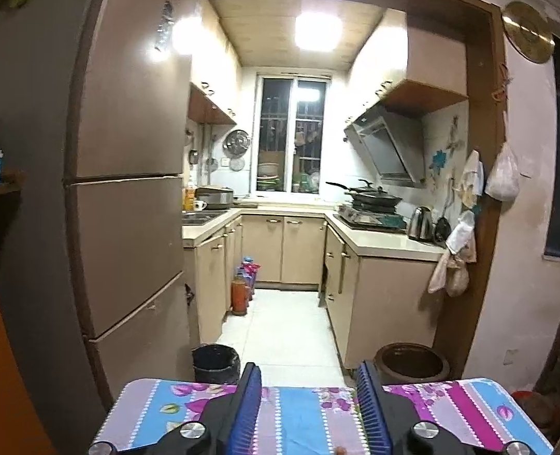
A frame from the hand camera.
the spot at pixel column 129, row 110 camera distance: 0.70 metres
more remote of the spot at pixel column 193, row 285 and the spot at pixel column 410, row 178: the spot at pixel column 410, row 178
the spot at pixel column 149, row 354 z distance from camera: 0.84 metres
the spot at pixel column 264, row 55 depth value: 2.85 metres
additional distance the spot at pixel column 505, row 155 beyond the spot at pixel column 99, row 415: 0.46 metres
